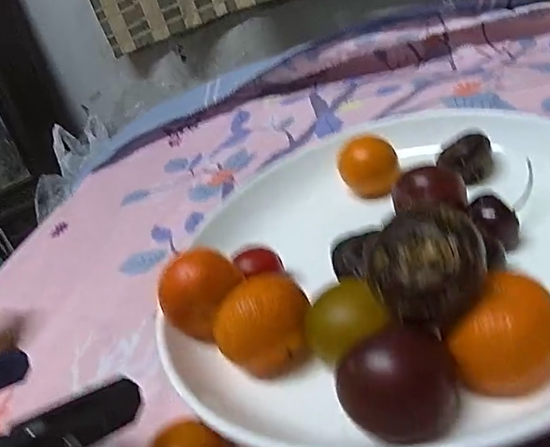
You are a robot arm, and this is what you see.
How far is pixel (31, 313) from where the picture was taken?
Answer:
40.9 centimetres.
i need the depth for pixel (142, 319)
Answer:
31.7 centimetres.
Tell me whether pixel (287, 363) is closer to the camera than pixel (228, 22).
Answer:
Yes.
